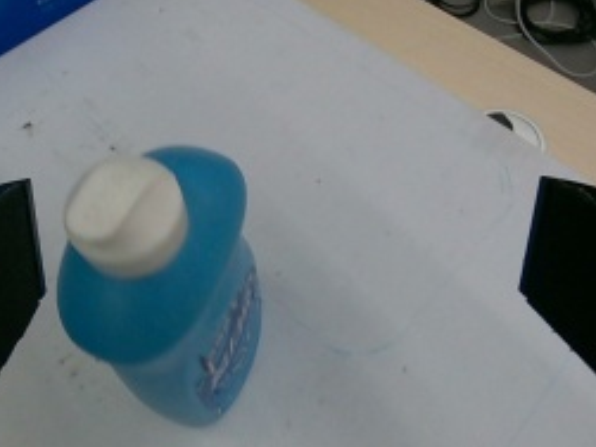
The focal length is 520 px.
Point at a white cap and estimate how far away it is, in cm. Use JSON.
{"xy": [127, 210], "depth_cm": 12.8}
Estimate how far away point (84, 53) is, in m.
0.44
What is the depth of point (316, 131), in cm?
37.6
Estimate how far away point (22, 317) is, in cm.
9.1
